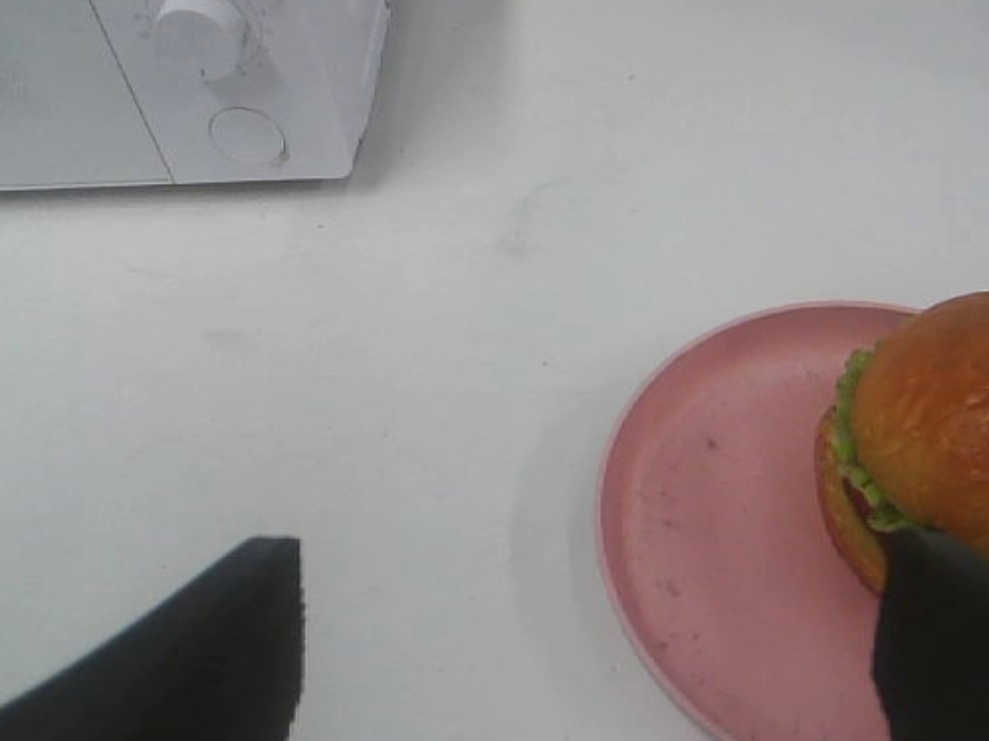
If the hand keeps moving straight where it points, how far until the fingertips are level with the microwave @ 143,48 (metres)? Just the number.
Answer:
0.378
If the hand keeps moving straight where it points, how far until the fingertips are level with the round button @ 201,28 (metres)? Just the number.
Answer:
0.354
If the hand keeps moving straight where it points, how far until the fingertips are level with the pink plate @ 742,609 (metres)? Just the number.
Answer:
0.202
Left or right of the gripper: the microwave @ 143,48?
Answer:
left
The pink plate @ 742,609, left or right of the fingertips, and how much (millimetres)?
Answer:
right: 59
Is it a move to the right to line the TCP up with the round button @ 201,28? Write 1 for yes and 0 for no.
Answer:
0
